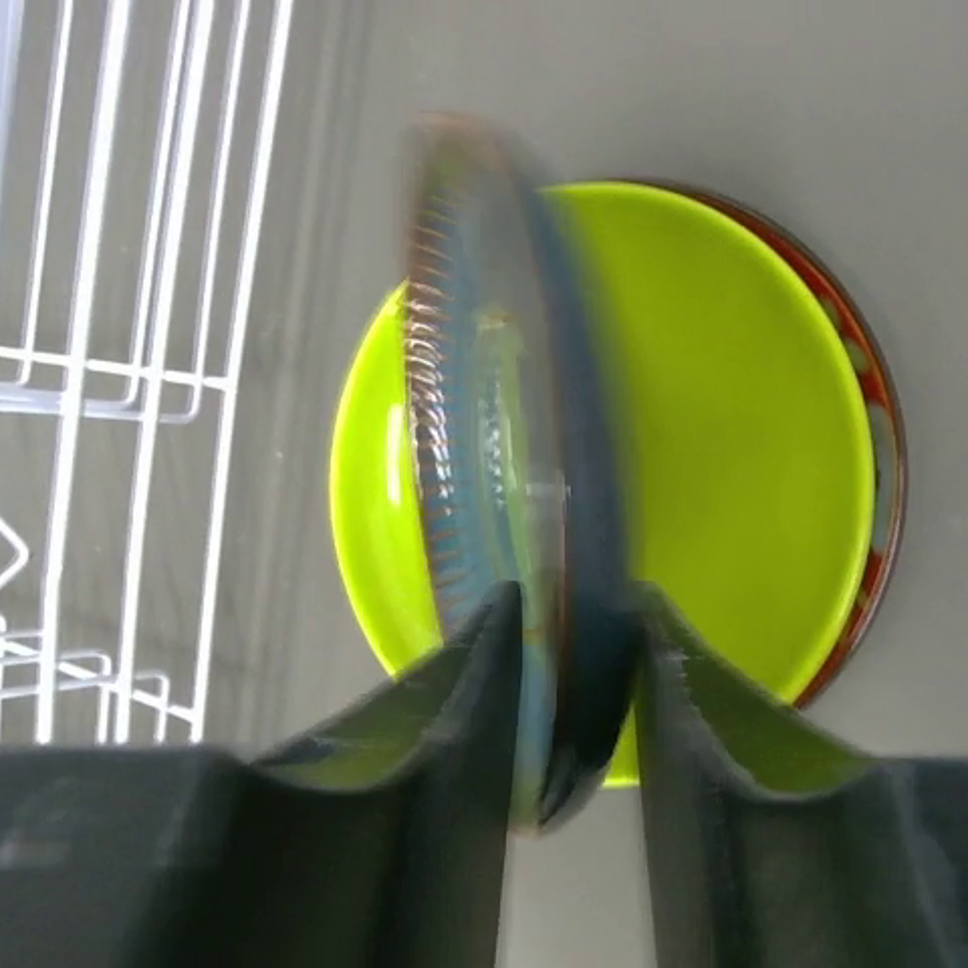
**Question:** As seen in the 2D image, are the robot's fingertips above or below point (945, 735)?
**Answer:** above

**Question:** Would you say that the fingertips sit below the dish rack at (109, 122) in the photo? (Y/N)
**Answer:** Y

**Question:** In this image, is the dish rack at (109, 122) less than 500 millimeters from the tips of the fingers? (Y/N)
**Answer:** Y

